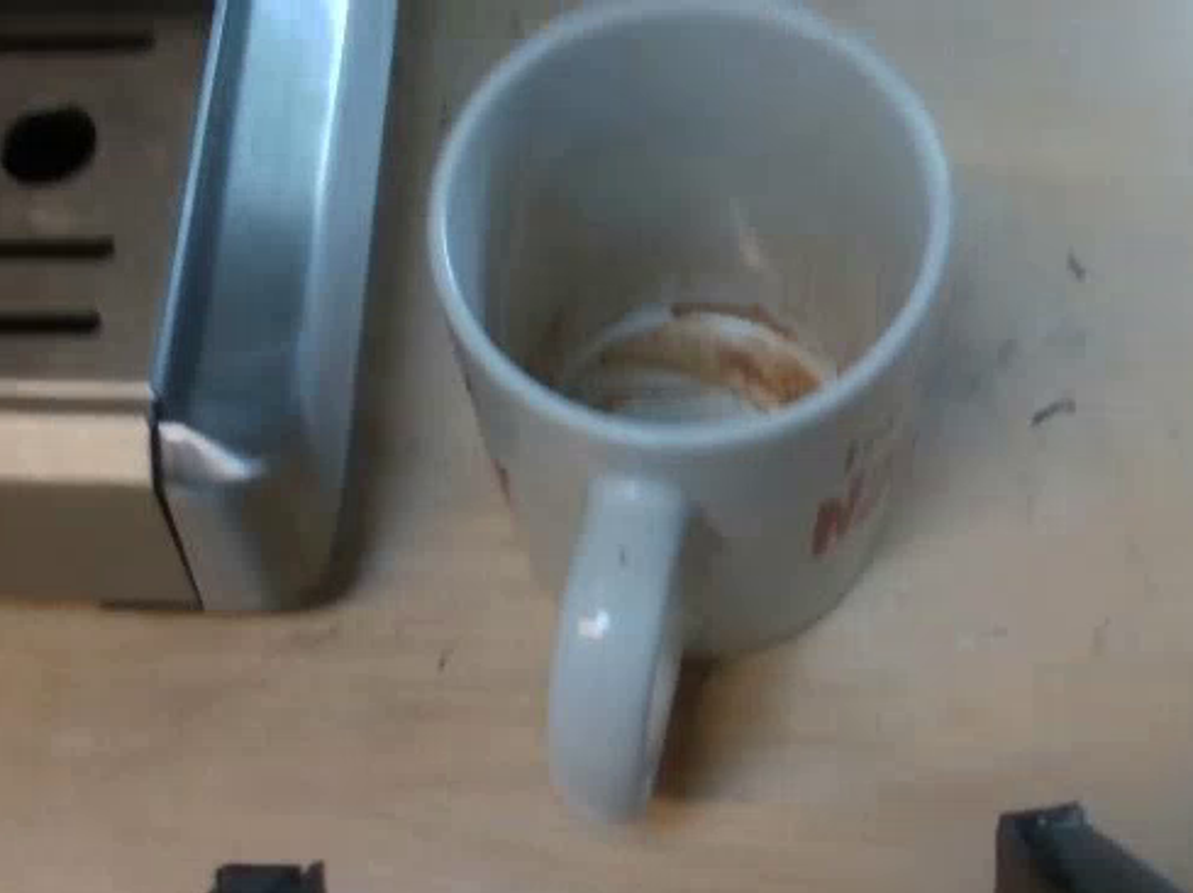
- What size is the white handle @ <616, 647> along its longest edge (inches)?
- Probably 2.2 in.
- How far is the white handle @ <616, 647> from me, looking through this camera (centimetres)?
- The white handle @ <616, 647> sits about 22.6 cm away.
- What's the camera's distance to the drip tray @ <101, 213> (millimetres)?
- About 285 mm.
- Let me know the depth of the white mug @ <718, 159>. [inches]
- 10.9 in or so.
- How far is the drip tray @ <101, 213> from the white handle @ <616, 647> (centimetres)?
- Best guess: 14.0 cm.
